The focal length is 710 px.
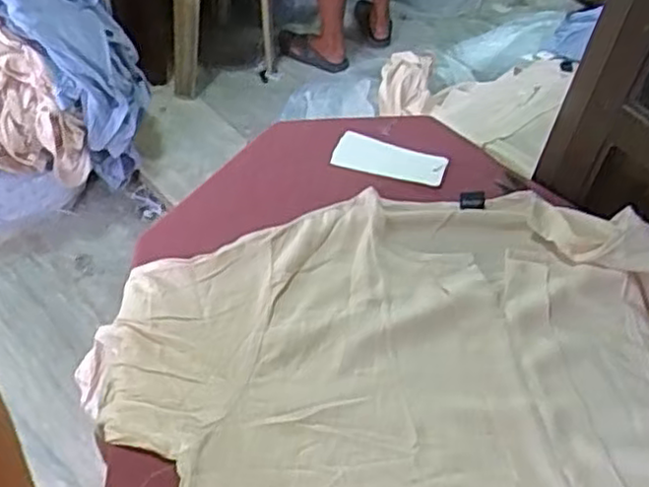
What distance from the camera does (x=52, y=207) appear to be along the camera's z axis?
1.70 meters

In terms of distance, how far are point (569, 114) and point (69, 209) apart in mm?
1332

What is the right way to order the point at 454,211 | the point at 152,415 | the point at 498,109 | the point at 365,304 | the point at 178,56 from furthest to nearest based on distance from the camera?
the point at 178,56, the point at 498,109, the point at 454,211, the point at 365,304, the point at 152,415

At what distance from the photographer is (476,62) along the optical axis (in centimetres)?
163.9

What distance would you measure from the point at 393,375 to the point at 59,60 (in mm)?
1103

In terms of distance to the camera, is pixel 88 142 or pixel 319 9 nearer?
pixel 88 142

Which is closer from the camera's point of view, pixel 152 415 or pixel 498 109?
pixel 152 415

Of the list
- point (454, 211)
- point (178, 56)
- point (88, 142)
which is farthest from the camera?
point (178, 56)

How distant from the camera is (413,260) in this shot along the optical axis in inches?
26.63

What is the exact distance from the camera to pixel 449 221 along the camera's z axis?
2.307 feet

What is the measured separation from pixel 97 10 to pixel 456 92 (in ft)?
2.54

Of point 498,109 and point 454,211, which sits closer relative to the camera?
point 454,211

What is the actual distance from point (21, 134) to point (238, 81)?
799 millimetres

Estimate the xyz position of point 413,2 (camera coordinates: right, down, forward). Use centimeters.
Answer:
(28.7, -78.0, 229.9)

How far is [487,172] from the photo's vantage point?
76.2 centimetres

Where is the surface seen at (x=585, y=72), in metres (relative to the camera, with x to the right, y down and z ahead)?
(0.245, -0.160, 0.666)

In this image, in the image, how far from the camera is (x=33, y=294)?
5.216 feet

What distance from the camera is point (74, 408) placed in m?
1.42

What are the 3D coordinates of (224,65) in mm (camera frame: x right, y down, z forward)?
(-303, -537, 2148)

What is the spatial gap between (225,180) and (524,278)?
1.071 feet

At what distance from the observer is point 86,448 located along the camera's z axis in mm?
1368

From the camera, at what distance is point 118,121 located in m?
1.55

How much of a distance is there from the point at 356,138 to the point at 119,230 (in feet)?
3.56
